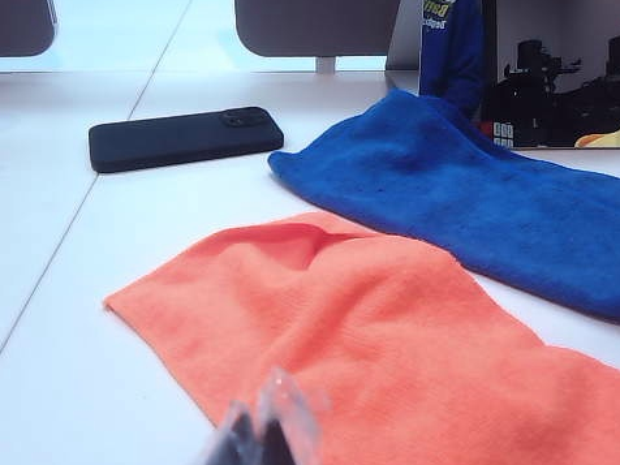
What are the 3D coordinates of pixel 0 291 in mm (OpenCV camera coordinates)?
(-182, 34, 353)

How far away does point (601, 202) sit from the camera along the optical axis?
43.0 cm

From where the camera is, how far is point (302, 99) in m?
0.614

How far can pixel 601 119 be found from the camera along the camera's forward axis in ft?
1.657

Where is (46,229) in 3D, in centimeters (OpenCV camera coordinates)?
(-18.0, -0.2, 40.7)

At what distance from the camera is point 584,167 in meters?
0.486

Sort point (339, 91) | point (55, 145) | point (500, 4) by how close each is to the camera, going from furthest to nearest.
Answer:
point (339, 91) → point (55, 145) → point (500, 4)

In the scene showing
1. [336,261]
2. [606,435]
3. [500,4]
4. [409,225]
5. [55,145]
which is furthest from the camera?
[55,145]

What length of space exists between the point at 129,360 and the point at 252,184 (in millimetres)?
191

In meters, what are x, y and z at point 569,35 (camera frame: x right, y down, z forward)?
(0.216, -0.164, 0.485)

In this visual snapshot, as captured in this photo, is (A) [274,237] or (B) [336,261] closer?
(B) [336,261]

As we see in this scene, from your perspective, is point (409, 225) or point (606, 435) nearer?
point (606, 435)

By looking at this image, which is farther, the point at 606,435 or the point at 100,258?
the point at 100,258

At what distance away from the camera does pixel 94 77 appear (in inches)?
26.14

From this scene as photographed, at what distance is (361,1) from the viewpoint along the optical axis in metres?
0.636

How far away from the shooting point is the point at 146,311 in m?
0.333

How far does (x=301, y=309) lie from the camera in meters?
0.313

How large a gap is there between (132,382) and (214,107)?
360 millimetres

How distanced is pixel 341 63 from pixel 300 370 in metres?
0.509

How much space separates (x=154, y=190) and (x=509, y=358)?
0.287m

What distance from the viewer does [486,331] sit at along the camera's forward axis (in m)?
0.302

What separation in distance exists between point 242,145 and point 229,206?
8.9 centimetres

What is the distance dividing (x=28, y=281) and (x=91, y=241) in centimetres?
4.9
